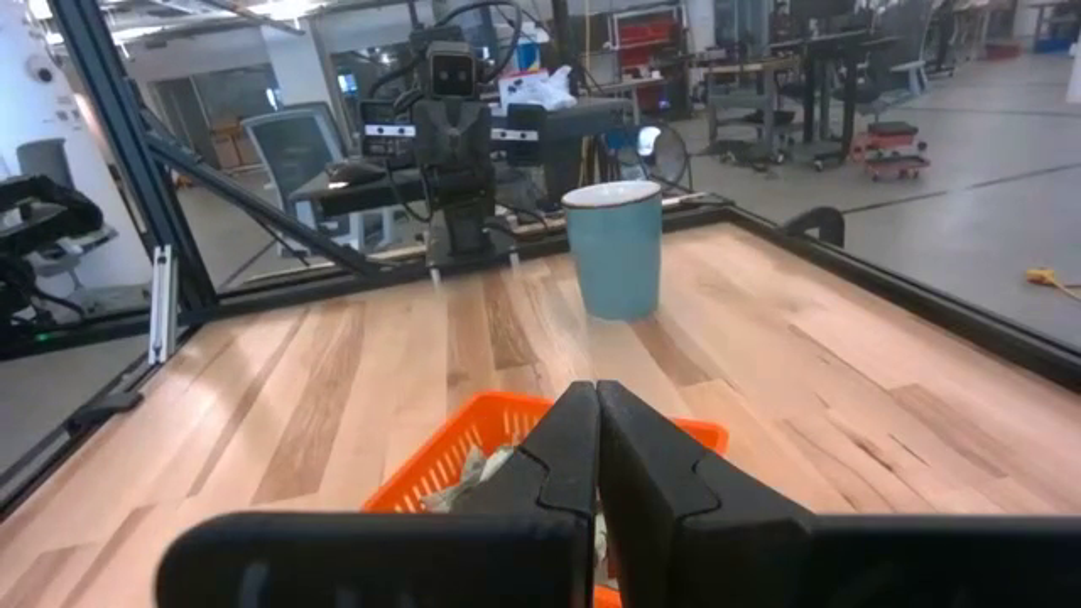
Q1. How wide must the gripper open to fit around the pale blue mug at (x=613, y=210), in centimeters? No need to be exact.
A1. 8 cm.

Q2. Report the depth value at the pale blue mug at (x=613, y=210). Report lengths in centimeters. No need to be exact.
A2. 49 cm.

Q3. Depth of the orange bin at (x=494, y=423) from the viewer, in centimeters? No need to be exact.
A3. 34 cm.

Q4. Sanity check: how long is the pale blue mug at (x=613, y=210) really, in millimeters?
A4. 131 mm.

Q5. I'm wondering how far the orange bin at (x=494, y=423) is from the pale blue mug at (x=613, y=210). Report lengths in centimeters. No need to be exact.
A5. 24 cm.

